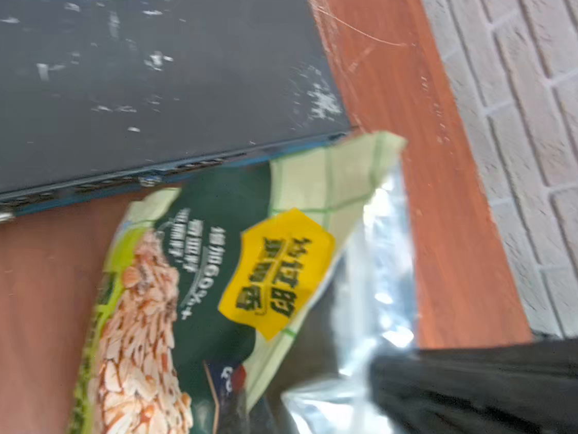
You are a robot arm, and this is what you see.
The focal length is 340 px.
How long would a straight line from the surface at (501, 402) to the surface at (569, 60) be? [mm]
618

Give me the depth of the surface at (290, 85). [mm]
340

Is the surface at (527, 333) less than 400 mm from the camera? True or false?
false

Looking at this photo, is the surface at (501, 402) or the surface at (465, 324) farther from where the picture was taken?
surface at (465, 324)

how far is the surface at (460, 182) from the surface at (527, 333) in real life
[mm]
238

